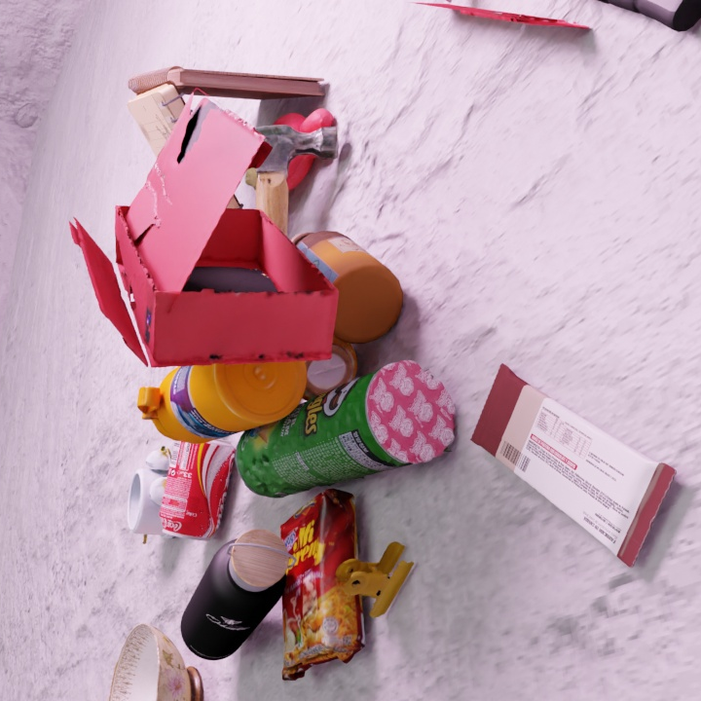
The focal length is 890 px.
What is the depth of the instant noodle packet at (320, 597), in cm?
69.4
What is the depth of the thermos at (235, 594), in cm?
72.6
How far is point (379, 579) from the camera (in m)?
0.600
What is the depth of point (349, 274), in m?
0.728
